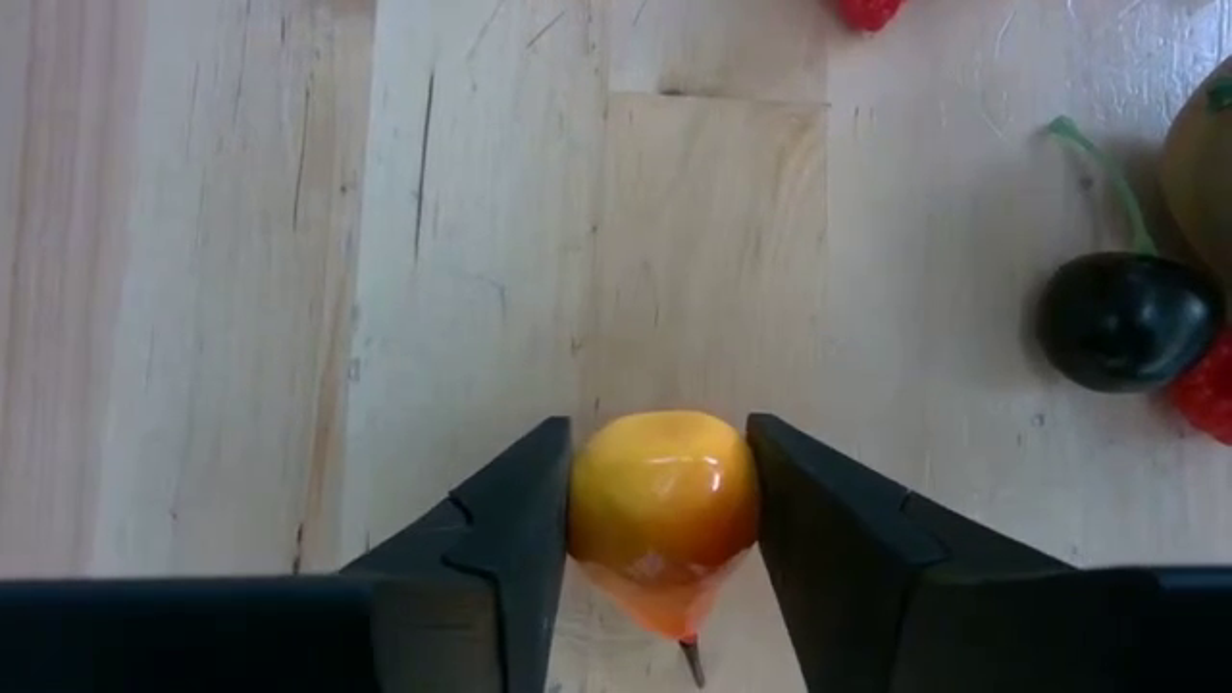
* **Euclidean the small yellow-orange fruit located at (661, 505)–the black cherry located at (1121, 320):** 8.5 centimetres
* **the small yellow-orange fruit aperture needed:** 2.6 centimetres
